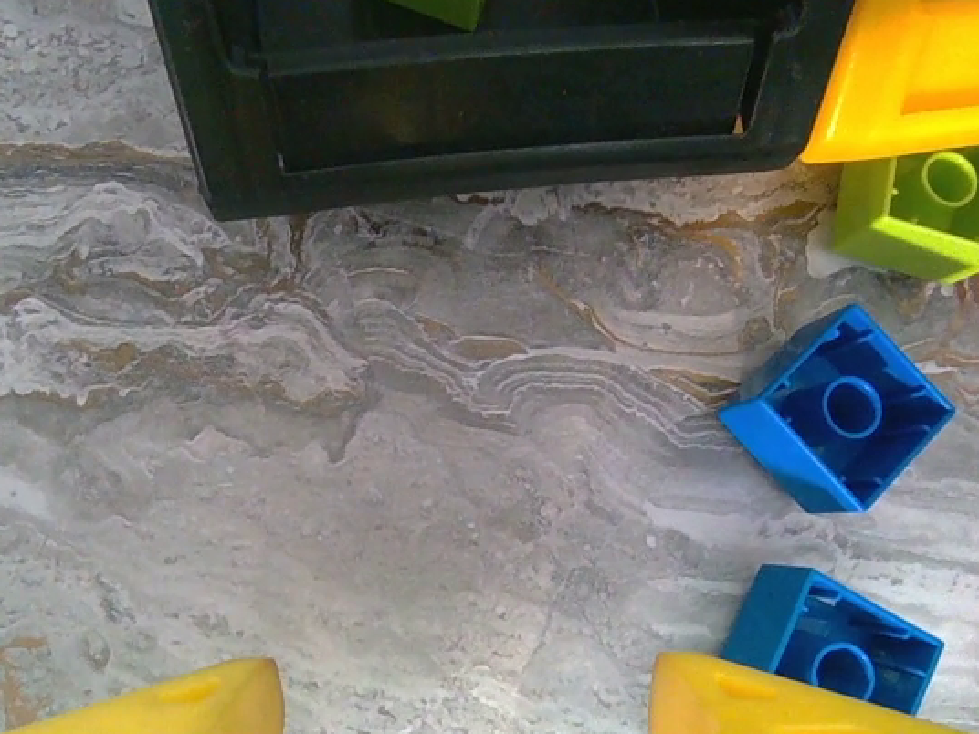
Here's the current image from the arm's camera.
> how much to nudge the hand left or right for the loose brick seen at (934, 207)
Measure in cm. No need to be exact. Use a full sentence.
The left-right offset of the loose brick seen at (934, 207) with respect to the end effector is 11 centimeters to the right.
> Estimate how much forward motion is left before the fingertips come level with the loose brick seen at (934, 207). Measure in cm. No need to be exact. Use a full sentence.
Ignoring sideways offset, the loose brick seen at (934, 207) is ahead of the fingertips along the gripper's axis by 10 centimeters.
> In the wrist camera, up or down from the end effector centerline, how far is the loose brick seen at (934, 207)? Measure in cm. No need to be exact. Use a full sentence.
In the wrist camera image, the vertical offset of the loose brick seen at (934, 207) from the gripper's pointing line is 5 centimeters up.
